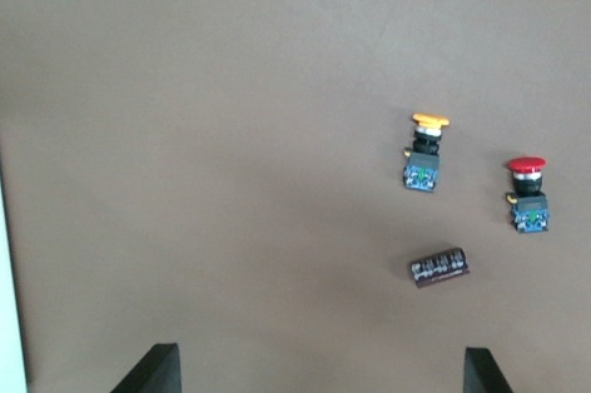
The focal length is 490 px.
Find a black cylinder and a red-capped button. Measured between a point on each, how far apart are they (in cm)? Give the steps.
Black cylinder: at (440, 268), depth ≈ 53.4 cm
Red-capped button: at (530, 195), depth ≈ 51.1 cm
Offset across the image ≈ 12.2 cm
Depth offset = 53.4 - 51.1 = 2.3 cm
Total distance = sqrt(offset across the image^2 + depth offset^2) = sqrt(12.2^2 + 2.3^2) = 12.4 cm
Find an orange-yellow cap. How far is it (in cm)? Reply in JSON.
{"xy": [425, 149], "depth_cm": 51.0}
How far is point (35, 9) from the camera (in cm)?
53.2
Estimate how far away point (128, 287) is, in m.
0.582
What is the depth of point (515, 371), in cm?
57.4
